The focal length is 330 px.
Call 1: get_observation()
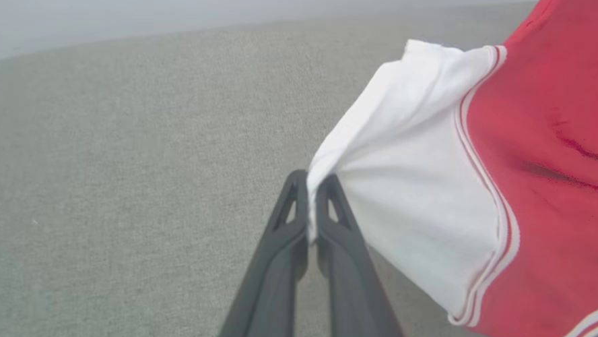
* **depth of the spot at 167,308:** 232 millimetres.
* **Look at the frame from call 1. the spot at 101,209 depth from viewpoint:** 274 millimetres.
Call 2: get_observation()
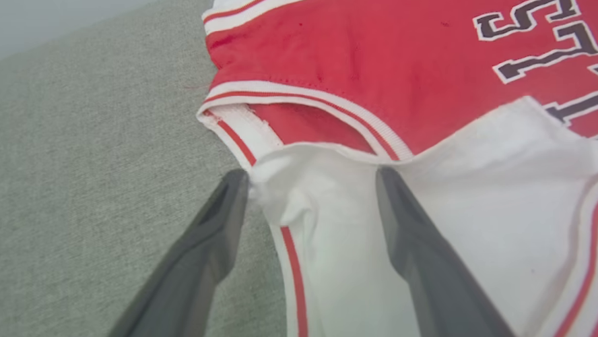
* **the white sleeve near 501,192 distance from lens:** 124 millimetres.
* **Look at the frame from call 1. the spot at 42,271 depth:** 249 millimetres.
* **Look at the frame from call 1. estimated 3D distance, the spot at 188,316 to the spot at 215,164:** 122 millimetres.
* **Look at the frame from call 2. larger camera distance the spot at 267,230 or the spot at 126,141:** The spot at 126,141.
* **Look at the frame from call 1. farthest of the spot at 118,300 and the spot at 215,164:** The spot at 215,164.
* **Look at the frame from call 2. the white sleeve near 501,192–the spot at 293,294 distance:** 92 millimetres.
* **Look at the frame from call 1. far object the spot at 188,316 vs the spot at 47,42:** The spot at 47,42.
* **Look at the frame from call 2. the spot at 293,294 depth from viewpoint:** 134 millimetres.
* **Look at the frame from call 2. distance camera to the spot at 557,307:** 107 millimetres.
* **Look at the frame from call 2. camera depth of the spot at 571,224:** 115 millimetres.
